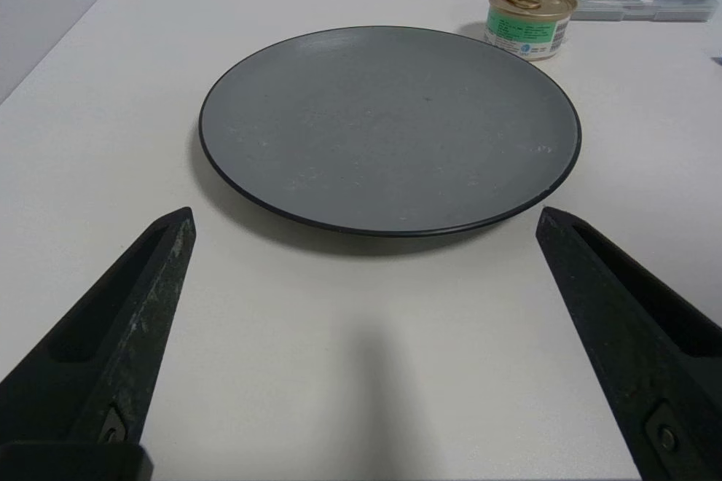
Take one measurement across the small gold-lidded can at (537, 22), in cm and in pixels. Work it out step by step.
Actual size ≈ 5.8 cm
Edges: (490, 6), (563, 31)
Apparent size = √((563 - 490)² + (31 - 6)²) = 77 px
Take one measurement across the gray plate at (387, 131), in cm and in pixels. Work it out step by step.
Actual size ≈ 21.4 cm
Edges: (199, 122), (579, 139)
Apparent size = √((579 - 199)² + (139 - 122)²) = 380 px
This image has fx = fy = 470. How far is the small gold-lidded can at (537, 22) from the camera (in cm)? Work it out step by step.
Distance = focal length × actual size / apparent size = 470 × 5.8 / 77 = 35.4 cm
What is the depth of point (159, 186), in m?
0.28
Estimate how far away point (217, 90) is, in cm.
30.6
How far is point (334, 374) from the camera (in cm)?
19.3
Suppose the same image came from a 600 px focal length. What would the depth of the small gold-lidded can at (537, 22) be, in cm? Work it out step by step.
Distance = focal length × actual size / apparent size = 600 × 5.8 / 77 = 45.2 cm
